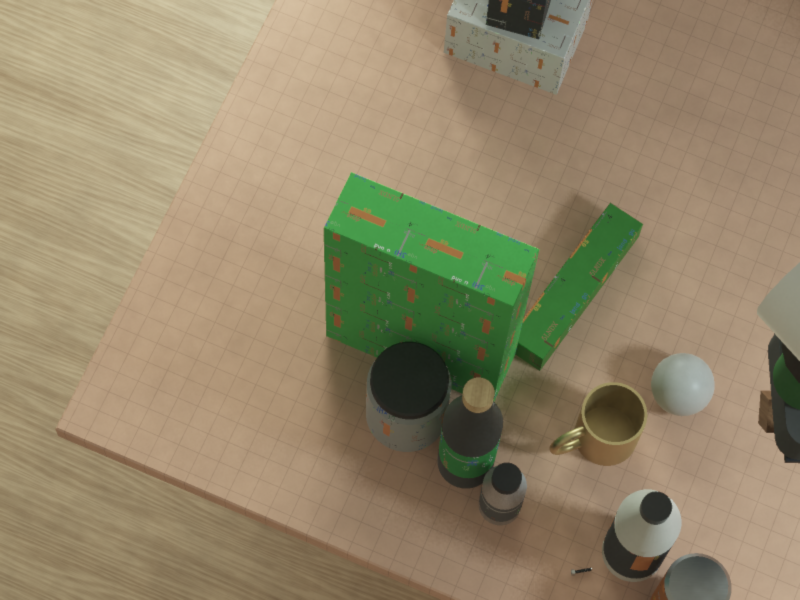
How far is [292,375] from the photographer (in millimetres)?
2212

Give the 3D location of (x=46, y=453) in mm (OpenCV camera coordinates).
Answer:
(-495, 215, 2889)

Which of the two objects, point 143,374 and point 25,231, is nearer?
point 143,374

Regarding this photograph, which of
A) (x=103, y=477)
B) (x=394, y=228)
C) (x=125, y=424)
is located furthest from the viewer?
(x=103, y=477)

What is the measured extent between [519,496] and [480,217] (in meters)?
0.351

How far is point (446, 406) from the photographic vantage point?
6.919 ft

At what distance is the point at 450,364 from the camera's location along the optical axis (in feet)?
7.023

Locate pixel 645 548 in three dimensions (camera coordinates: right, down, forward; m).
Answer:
(0.240, 0.243, 2.020)

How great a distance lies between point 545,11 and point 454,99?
0.543ft

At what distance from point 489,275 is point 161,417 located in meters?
0.449

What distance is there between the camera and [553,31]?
7.436ft

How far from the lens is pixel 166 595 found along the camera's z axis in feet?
9.256

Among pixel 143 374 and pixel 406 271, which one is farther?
pixel 143 374

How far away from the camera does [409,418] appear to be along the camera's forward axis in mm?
2081

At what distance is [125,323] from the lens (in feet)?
7.310

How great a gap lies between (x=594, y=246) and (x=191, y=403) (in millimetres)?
465

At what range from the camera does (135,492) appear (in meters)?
2.872

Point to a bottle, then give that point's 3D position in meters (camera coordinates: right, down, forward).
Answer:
[502,494], at (0.103, 0.196, 2.077)
